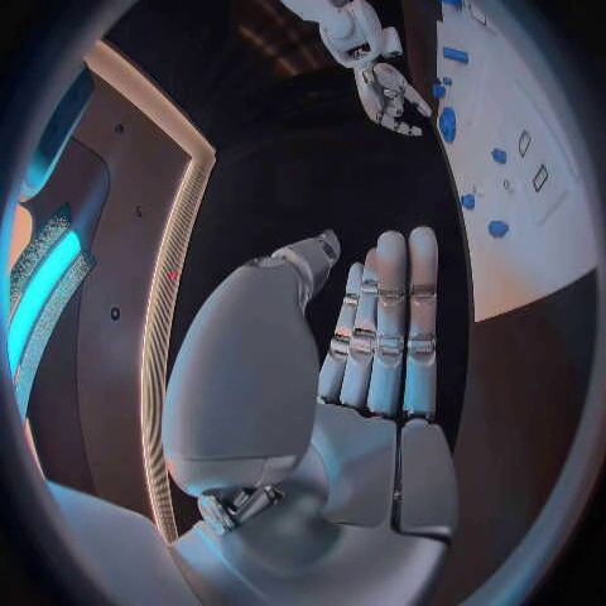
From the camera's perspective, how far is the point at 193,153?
122.6 cm

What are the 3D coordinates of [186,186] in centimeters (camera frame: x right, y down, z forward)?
(-105.8, -83.5, 116.7)

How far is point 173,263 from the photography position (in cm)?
105.9

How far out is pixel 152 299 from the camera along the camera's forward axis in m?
0.911

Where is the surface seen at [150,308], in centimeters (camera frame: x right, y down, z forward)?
(-107.1, 2.9, 89.9)

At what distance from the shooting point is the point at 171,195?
3.480ft

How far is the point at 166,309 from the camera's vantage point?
0.983 m

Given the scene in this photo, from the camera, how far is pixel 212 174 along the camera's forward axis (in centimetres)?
130.4

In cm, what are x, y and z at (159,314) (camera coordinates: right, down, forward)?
(-102.2, 6.5, 94.3)

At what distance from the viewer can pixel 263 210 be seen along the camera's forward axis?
856 mm

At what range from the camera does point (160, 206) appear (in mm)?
993

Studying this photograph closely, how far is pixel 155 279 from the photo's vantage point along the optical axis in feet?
3.100
